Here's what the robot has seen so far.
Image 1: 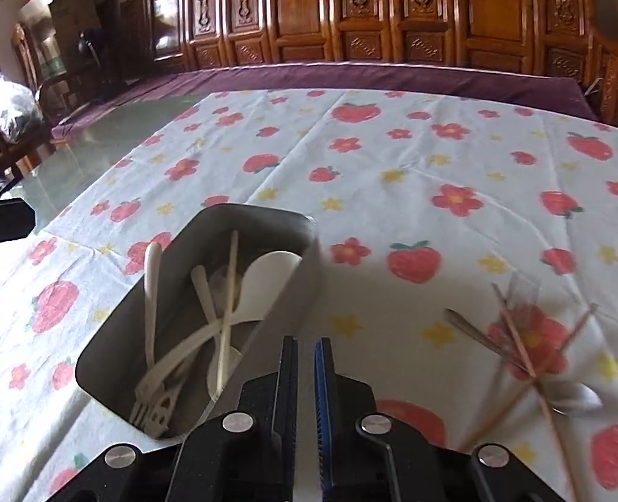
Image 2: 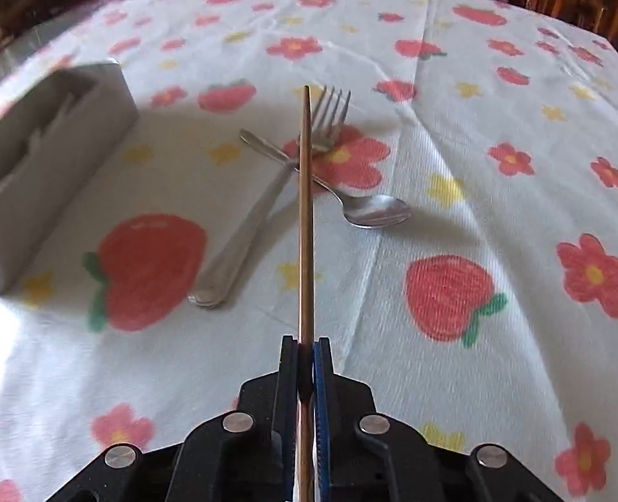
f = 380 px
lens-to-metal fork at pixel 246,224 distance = 21.2 centimetres
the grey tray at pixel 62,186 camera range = 22.8 centimetres
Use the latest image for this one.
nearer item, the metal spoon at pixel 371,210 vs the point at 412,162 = The metal spoon at pixel 371,210
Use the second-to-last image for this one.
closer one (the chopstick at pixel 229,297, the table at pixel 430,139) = The chopstick
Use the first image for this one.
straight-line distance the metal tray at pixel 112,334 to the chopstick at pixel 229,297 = 10.1 centimetres
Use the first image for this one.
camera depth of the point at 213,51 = 144.3 centimetres
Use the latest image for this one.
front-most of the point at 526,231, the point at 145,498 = The point at 145,498
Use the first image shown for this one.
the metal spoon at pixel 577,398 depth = 20.2 centimetres
